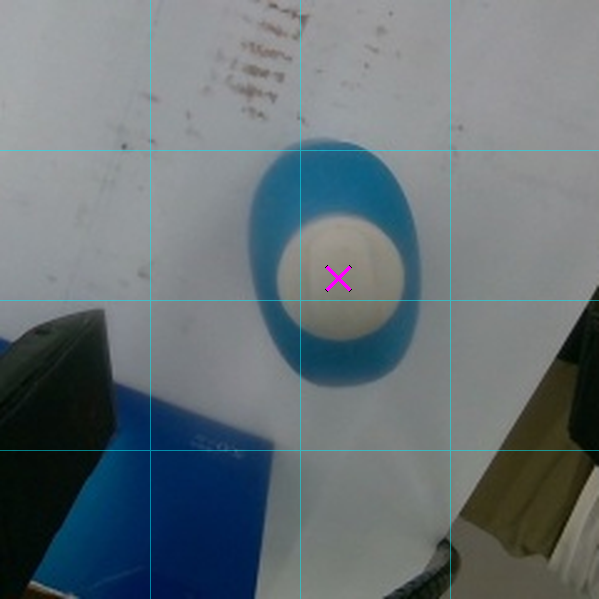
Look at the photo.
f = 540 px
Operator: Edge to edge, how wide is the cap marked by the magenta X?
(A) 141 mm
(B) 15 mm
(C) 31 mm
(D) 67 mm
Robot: C
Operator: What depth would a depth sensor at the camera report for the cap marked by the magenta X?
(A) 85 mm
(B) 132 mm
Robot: B
